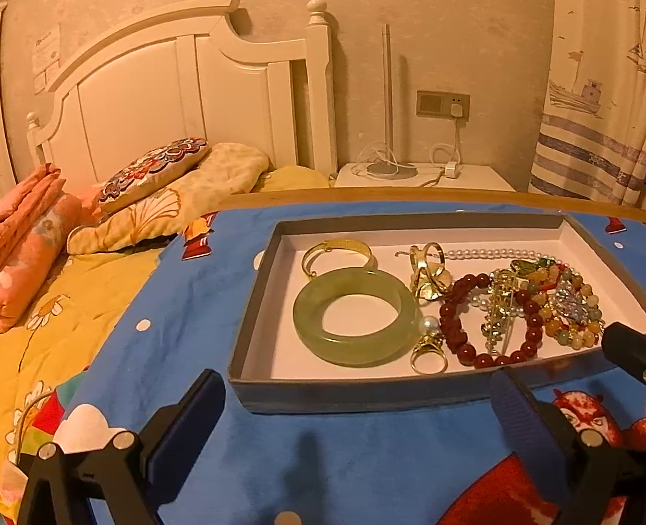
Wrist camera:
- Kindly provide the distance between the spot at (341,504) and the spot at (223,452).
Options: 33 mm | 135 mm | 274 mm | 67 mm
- 67 mm
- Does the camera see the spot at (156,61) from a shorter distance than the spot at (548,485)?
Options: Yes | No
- No
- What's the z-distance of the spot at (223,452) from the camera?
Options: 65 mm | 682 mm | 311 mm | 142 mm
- 142 mm
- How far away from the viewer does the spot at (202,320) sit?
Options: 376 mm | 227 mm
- 227 mm
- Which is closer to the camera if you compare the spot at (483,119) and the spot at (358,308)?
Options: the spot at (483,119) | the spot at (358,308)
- the spot at (358,308)
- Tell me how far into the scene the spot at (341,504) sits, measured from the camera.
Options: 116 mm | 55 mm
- 116 mm
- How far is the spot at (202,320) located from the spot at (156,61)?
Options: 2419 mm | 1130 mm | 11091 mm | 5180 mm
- 1130 mm
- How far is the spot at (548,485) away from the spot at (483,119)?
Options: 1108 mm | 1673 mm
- 1108 mm
